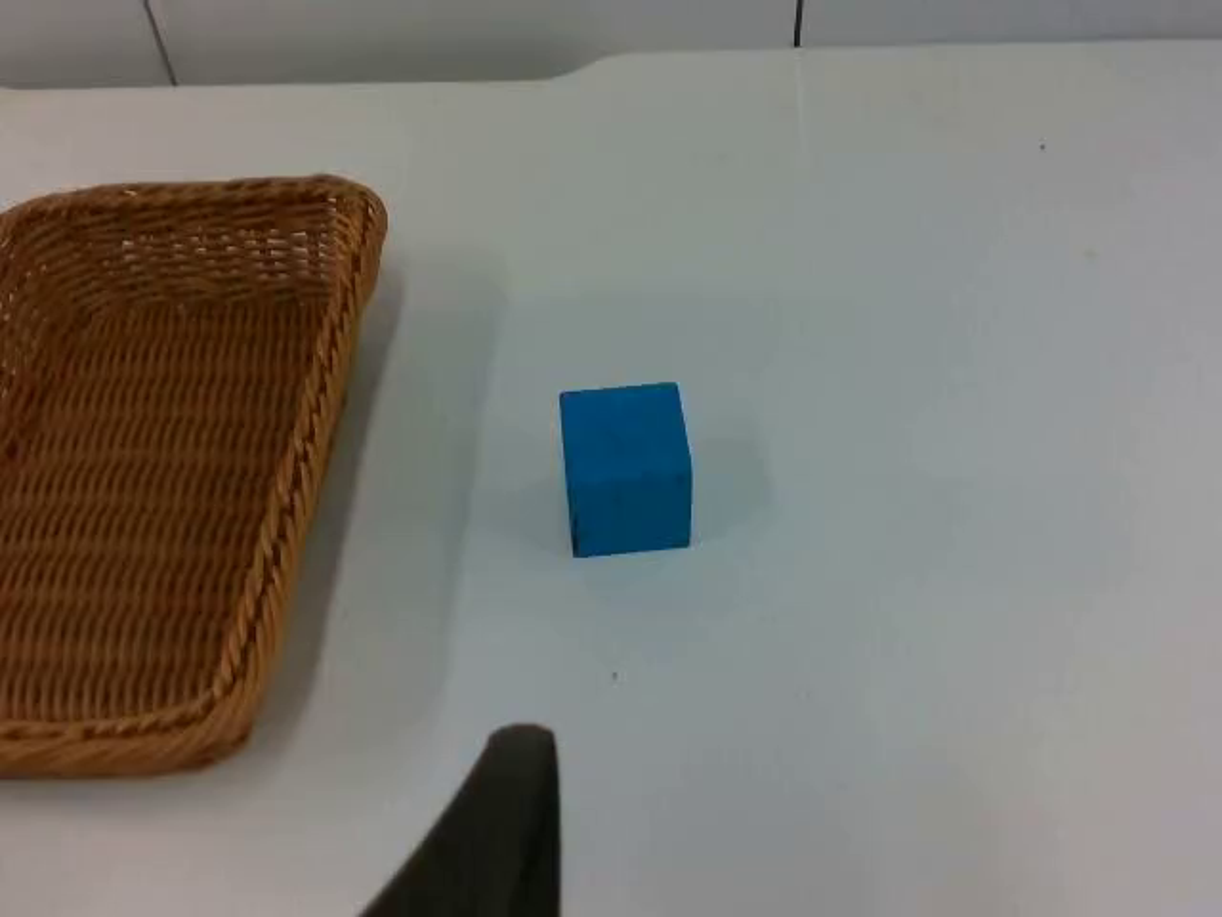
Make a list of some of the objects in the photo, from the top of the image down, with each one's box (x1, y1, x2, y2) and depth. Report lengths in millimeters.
- brown wicker basket: [0, 176, 386, 776]; 547 mm
- blue cube: [559, 382, 693, 558]; 451 mm

